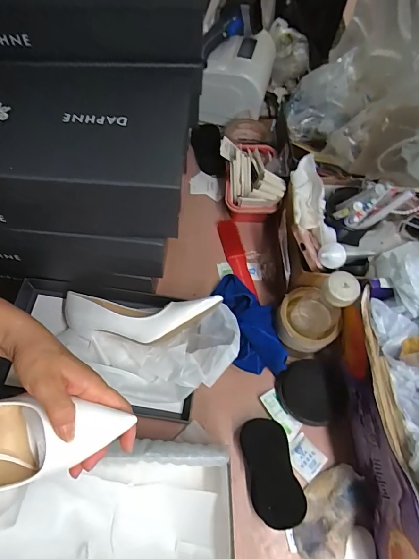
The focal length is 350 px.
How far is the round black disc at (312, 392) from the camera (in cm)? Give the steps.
Opposite edges: (274, 390), (348, 390)
Actual span ≈ 10.6 cm
Span in the image = 348 − 274 = 74 px
Distance = focal length × actual span / span in the image = 350 × 10.6 / 74 = 50.1 cm
